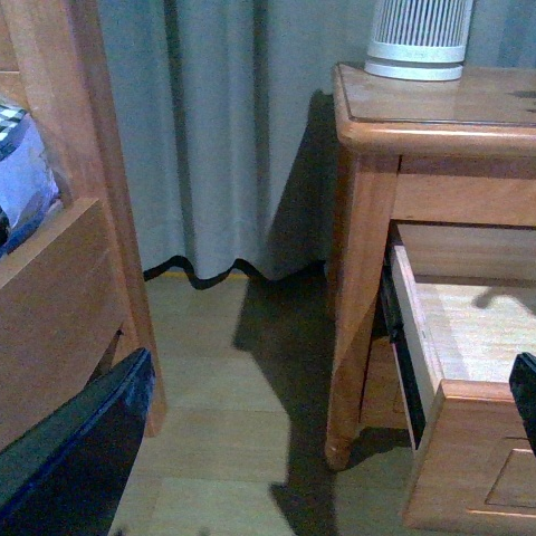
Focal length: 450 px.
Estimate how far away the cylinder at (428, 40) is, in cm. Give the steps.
Actual span ≈ 12.1 cm
Endpoints: (370, 40), (467, 40)
Apparent span = 467 - 370 = 97 px
Distance from the camera = focal length * actual span / apparent span = 450 * 12.1 / 97 = 56.1 cm
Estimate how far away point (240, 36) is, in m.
0.764
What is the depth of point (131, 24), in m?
0.726
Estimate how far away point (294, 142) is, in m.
0.829
